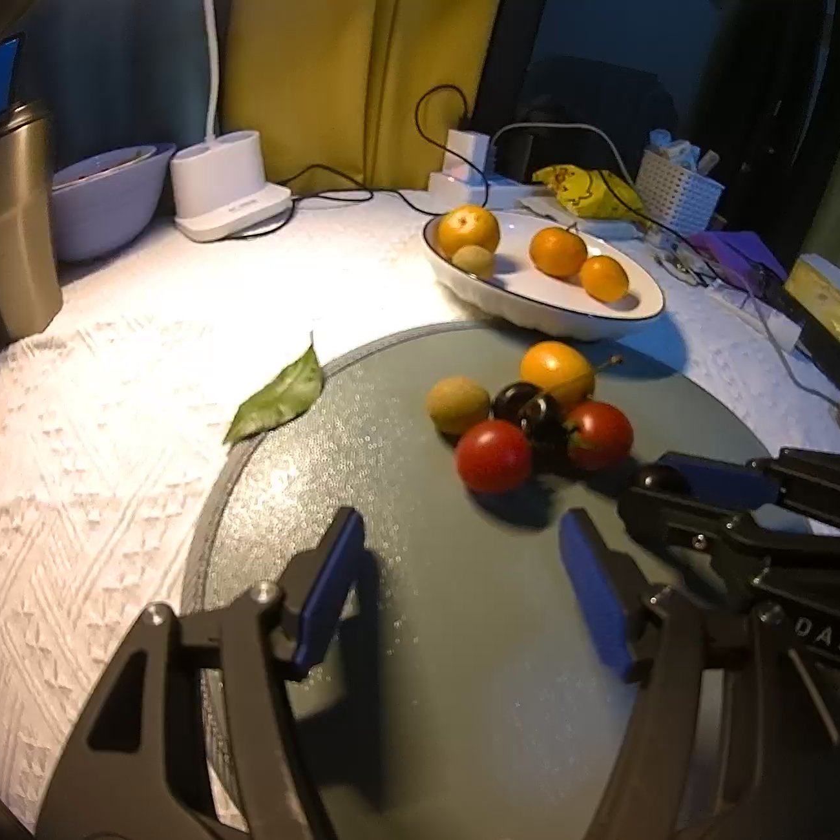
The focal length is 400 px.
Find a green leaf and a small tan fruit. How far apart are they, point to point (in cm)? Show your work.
Green leaf: at (281, 394), depth ≈ 16.3 cm
Small tan fruit: at (457, 403), depth ≈ 15.3 cm
Gap in the image plane ≈ 7.8 cm
Depth gap = 16.3 − 15.3 = 1.0 cm
Straight-line distance = √(gap in the image plane² + depth gap²) = √(7.8² + 1.0²) = 7.9 cm
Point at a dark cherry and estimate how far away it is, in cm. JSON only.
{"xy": [526, 403], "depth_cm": 15.5}
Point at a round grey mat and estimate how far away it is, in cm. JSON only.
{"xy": [346, 466], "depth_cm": 14.7}
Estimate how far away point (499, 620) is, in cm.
11.8
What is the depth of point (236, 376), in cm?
16.7
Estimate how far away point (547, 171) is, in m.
0.378
